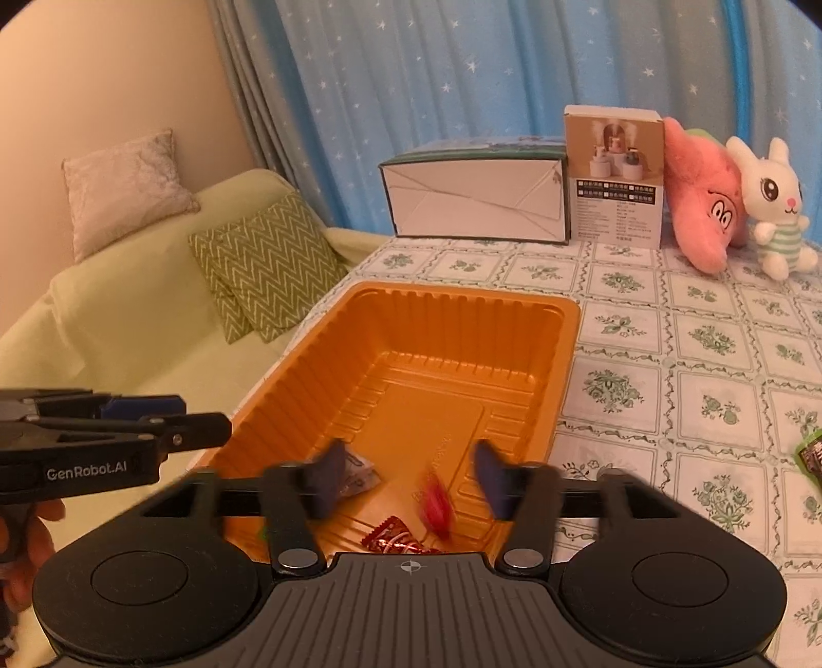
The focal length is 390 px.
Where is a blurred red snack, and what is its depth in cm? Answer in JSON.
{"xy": [437, 506], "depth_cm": 22.8}
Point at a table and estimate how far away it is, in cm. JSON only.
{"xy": [720, 328], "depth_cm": 29.7}
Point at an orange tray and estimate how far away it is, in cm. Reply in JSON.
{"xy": [560, 359], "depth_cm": 24.0}
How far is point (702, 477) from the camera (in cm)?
20.4
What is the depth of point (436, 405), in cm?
32.1
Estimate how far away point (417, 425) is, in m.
0.308
